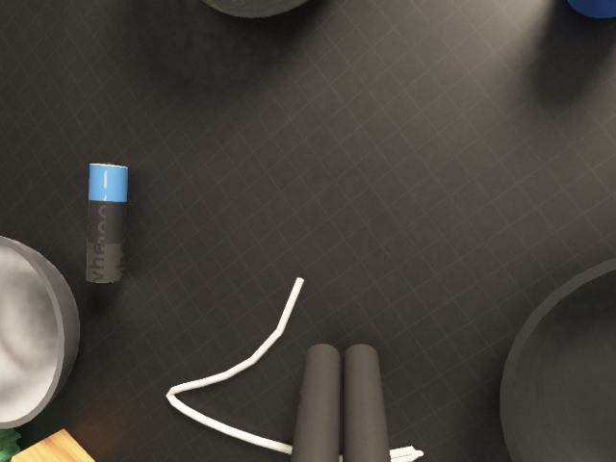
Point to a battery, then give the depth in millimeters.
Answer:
(107, 222), 175 millimeters

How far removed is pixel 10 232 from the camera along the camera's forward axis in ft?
0.698

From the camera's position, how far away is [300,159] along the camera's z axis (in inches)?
6.15

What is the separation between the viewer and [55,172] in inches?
7.90

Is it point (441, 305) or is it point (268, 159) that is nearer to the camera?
point (441, 305)

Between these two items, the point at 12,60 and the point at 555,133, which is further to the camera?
the point at 12,60

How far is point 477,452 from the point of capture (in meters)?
0.137

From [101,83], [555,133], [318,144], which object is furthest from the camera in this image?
[101,83]

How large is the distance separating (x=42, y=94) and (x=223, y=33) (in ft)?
0.325

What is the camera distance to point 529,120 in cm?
12.6

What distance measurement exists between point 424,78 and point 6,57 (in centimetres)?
20.3

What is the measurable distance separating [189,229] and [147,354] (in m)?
0.061

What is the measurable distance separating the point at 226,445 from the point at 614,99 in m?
0.196

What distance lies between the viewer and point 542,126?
0.125 meters

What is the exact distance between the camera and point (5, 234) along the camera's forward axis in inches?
8.42

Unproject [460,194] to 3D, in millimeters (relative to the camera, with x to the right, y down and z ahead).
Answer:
(54, -13, 135)

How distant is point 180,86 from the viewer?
174 millimetres

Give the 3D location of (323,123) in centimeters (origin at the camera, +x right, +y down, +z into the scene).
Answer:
(0.7, -4.1, 15.2)
